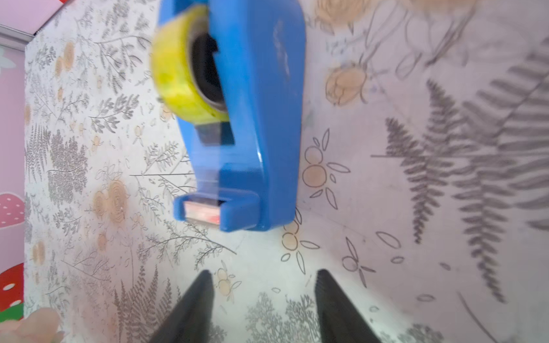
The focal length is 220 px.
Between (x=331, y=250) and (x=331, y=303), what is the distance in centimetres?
3.7

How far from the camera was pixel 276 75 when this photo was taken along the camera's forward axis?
0.093m

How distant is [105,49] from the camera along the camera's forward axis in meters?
0.228

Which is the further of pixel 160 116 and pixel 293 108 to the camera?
pixel 160 116

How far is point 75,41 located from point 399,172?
0.394 meters

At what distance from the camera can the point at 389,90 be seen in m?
0.097

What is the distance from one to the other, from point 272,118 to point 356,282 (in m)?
0.082

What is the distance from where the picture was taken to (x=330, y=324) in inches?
3.20

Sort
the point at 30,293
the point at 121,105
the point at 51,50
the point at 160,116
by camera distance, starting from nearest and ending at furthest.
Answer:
the point at 160,116 < the point at 121,105 < the point at 51,50 < the point at 30,293

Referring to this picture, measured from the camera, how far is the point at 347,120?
0.349 feet

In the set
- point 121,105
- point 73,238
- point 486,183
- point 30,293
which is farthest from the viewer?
point 30,293

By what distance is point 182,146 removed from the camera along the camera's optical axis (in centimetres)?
16.8

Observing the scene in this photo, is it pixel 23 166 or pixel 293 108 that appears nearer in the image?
pixel 293 108

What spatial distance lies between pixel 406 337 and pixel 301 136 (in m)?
0.095

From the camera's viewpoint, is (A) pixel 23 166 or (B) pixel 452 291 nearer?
(B) pixel 452 291

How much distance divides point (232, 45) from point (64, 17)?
38.9 centimetres

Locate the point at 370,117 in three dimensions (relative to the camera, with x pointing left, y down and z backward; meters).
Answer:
(-0.044, -0.024, -0.101)

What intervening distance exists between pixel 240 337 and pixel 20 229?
2.002ft

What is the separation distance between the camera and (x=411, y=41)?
92mm

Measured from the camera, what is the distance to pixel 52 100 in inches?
12.48

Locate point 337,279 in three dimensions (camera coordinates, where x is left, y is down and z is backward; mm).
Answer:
(-31, 49, -112)

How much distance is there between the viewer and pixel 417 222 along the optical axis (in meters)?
0.095

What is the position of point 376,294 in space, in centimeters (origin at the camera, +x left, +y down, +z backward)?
(-4.6, 5.2, -10.4)
